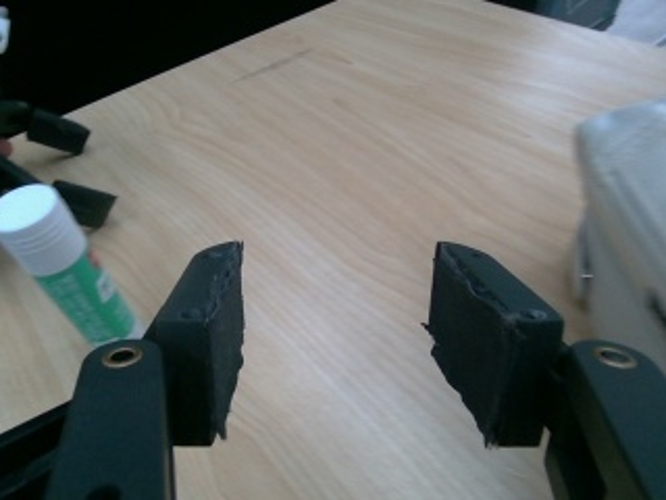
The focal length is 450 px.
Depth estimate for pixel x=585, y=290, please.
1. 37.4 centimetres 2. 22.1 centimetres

2. 22.1 centimetres

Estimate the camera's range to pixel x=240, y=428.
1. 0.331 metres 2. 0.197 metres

2. 0.197 metres

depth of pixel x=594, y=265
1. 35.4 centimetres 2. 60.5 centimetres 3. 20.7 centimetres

3. 20.7 centimetres

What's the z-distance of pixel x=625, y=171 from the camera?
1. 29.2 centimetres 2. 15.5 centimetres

2. 15.5 centimetres

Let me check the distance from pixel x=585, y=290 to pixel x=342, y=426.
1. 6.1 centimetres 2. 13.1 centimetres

2. 13.1 centimetres

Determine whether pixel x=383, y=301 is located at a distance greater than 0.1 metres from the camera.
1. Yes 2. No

1. Yes

